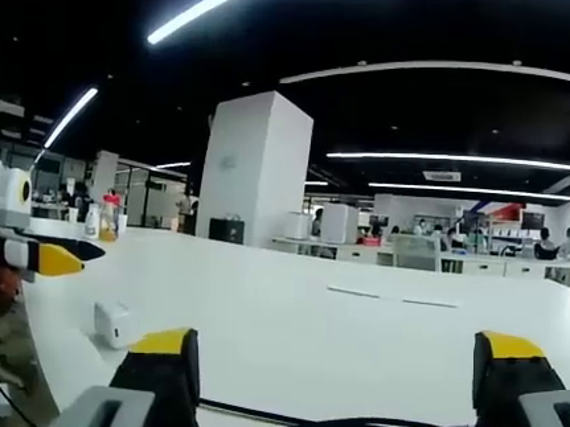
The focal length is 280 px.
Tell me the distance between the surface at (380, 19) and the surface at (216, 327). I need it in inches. 105.1 in
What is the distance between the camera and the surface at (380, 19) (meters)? 1.973 m
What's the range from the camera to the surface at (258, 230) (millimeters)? 3301 mm
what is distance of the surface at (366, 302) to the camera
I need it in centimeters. 51.5 cm
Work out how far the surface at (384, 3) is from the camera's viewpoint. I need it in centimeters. 177.0 cm
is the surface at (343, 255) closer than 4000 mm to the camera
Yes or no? yes
